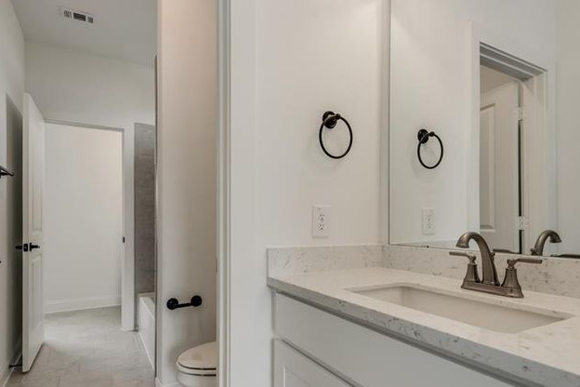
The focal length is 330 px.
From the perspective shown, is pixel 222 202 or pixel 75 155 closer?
pixel 222 202

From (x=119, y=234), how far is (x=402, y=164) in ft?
13.3

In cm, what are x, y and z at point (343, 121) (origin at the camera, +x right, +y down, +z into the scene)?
(20, -28, 135)

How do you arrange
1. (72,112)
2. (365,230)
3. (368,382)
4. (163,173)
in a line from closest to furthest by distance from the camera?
(368,382)
(365,230)
(163,173)
(72,112)

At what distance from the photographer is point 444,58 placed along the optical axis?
4.53 ft

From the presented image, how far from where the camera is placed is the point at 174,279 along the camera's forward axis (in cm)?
192

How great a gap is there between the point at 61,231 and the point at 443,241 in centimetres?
434

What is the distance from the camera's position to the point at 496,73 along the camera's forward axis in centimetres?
121

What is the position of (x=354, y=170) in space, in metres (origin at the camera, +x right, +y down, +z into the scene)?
(0.26, -0.09, 1.40)

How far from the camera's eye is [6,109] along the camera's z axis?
2.20 meters

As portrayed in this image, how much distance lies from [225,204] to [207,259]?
1.09 metres

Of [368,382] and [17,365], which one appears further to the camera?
[17,365]

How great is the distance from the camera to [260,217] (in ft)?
3.78

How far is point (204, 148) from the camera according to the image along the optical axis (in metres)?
2.12

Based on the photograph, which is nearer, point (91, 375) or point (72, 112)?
point (91, 375)

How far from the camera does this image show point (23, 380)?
81.2 inches

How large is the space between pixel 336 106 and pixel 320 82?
0.11 metres

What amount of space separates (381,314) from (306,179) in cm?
63

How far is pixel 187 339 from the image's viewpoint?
1943mm

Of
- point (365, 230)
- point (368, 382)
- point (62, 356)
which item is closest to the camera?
point (368, 382)

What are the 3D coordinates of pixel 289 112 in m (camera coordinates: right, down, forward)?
(-0.01, -0.29, 1.24)

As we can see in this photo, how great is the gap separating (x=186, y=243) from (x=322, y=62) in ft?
4.27

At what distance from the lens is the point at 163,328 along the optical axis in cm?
188
